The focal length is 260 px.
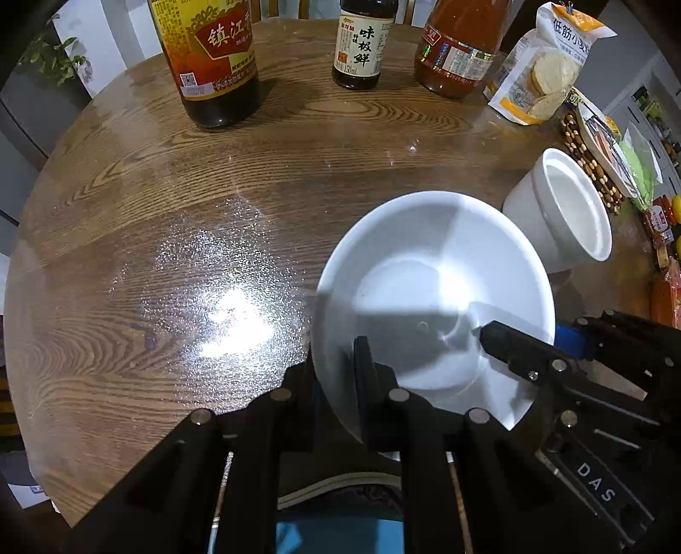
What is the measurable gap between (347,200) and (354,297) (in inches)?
2.56

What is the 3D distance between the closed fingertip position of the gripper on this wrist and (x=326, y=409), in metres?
0.04

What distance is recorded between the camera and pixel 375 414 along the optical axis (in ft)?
0.23

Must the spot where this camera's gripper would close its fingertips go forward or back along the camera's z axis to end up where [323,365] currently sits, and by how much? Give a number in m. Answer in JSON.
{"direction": "back", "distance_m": 0.038}

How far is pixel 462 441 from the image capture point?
6.1cm

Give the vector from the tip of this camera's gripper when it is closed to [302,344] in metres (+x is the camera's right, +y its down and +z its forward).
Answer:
(-0.020, 0.000, 0.002)

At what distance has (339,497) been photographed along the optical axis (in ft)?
0.34

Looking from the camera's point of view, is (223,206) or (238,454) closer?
(238,454)

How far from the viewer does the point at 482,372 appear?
0.402 ft

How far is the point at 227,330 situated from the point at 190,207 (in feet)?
0.28

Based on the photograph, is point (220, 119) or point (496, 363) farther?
point (220, 119)

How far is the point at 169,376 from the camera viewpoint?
0.12 metres

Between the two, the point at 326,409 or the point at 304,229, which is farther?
the point at 304,229

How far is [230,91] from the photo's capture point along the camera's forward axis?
131 millimetres

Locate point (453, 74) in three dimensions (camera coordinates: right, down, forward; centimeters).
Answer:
(10.2, -18.6, 16.8)

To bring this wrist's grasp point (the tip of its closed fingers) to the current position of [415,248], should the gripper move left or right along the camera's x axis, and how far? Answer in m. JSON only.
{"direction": "right", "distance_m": 0.039}

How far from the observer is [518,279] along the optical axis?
0.11m

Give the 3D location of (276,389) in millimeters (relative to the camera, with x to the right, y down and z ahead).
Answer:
(-22, 36, 79)

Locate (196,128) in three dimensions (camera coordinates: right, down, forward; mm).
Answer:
(-119, -123, 163)

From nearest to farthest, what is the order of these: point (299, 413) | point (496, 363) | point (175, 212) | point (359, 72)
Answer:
point (299, 413)
point (496, 363)
point (175, 212)
point (359, 72)

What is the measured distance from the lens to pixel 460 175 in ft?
0.57

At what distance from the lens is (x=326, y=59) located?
201 millimetres

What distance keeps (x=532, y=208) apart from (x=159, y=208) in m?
0.24

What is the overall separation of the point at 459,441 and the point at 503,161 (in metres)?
0.23

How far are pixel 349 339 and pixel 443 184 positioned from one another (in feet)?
0.43

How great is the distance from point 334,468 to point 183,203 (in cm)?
18.7

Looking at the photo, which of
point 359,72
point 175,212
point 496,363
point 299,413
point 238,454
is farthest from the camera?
point 359,72
